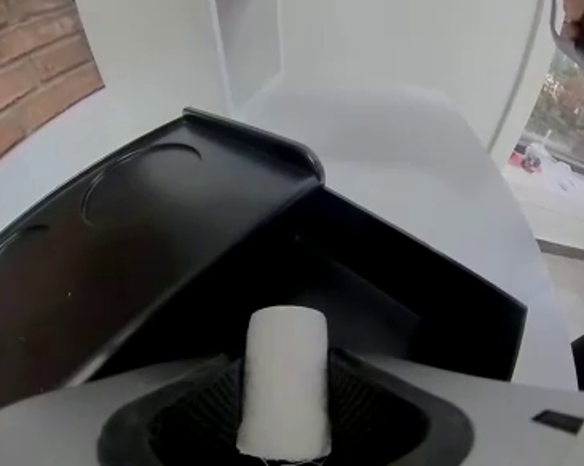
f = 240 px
> The small white cylinder at <284, 379> or point <327, 80>: which one is farther away from the camera? Return JSON.
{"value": "point <327, 80>"}
> Along the viewing direction, how far away is point <200, 394>? Use cm. Return JSON.
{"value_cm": 6.2}
> Is it point <110, 399> or point <278, 342> that's closer to the camera? Return JSON.
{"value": "point <110, 399>"}
> Which of point <426, 45> or point <272, 433> is the shorter distance from the camera? Return JSON.
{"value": "point <272, 433>"}
> How far off is point <423, 379> from whoever took this picture? Use cm. Return JSON.
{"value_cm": 5.8}
